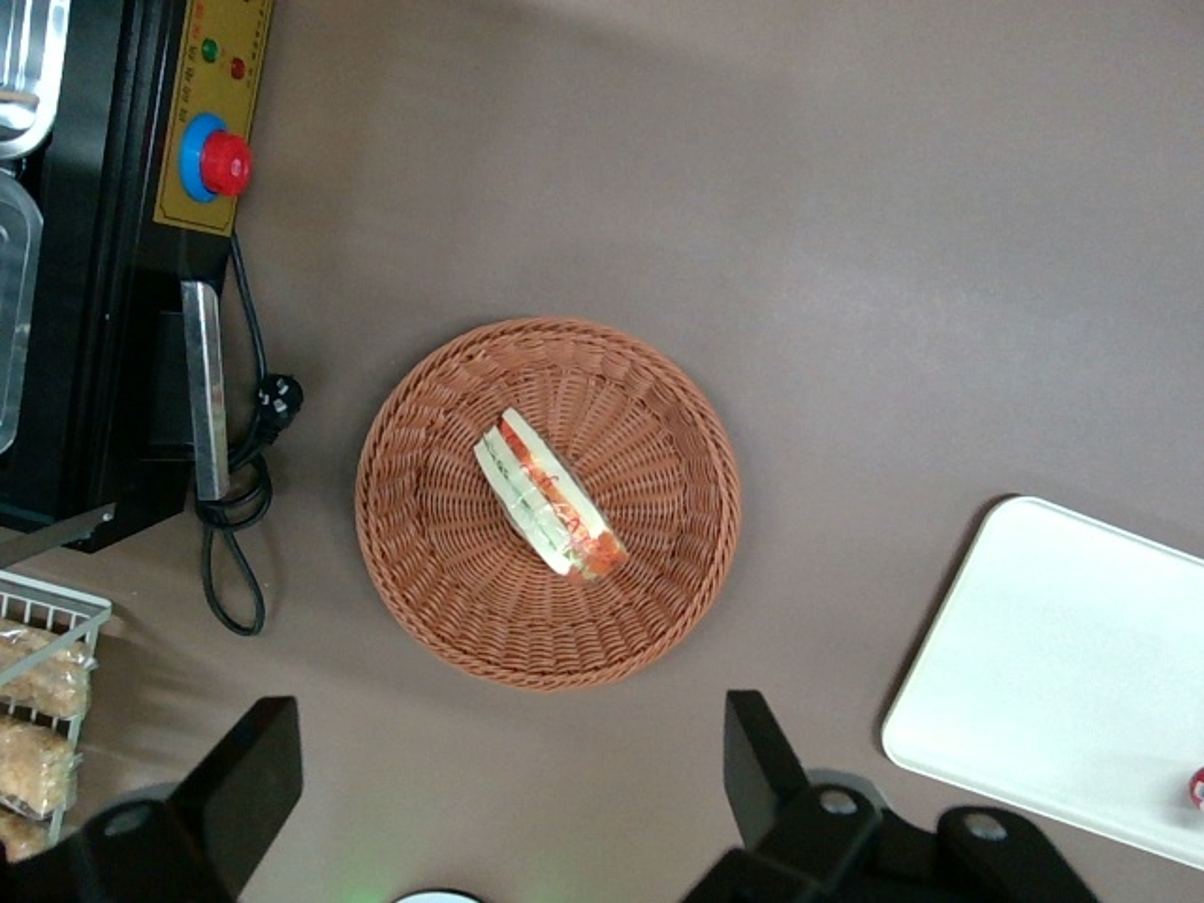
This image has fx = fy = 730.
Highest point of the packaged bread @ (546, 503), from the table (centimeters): 12.6
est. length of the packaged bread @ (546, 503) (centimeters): 14.3
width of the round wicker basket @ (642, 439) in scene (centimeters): 29.2
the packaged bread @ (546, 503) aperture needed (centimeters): 5.4
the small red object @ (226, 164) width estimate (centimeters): 3.2
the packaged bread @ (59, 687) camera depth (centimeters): 61.3
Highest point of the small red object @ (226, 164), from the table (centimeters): 8.1
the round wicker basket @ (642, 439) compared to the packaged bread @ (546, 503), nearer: packaged bread
